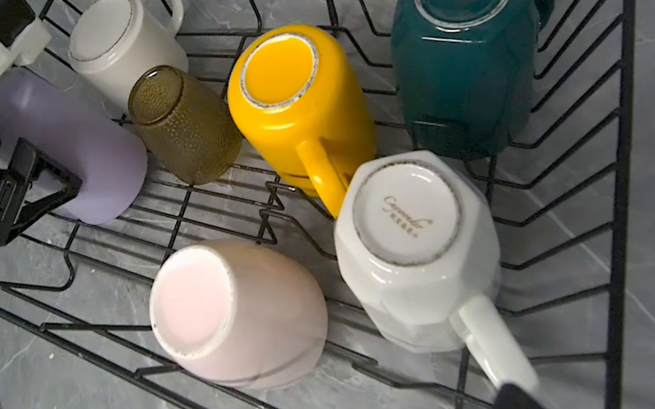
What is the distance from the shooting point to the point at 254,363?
0.885ft

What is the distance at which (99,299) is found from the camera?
42.2cm

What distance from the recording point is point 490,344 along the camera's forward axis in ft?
0.819

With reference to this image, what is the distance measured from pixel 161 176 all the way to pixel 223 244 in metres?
0.203

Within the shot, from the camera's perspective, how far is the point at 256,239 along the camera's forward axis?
1.272 feet

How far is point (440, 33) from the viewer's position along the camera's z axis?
25.8 centimetres

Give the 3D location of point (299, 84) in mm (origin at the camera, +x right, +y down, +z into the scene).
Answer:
(-17, -66, 286)

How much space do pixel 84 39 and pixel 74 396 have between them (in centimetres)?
28.2

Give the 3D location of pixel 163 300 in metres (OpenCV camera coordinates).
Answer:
(-0.087, 0.047, 0.257)

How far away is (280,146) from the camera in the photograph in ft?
0.956

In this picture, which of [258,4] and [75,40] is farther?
[258,4]

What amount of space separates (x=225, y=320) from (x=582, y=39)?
318 millimetres

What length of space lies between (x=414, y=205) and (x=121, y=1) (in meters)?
0.316

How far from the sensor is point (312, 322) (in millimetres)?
317

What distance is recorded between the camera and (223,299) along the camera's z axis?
25.0 cm

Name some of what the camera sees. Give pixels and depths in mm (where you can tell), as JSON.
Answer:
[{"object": "cream mug", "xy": [122, 42], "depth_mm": 374}, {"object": "olive-brown glass", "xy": [184, 122]}, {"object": "white mug", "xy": [415, 252], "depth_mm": 226}, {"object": "pale pink mug", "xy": [232, 311], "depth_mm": 248}, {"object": "lilac tumbler", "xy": [66, 136], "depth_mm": 344}, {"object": "yellow mug", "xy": [297, 98], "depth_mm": 282}]

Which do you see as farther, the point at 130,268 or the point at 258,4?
the point at 258,4
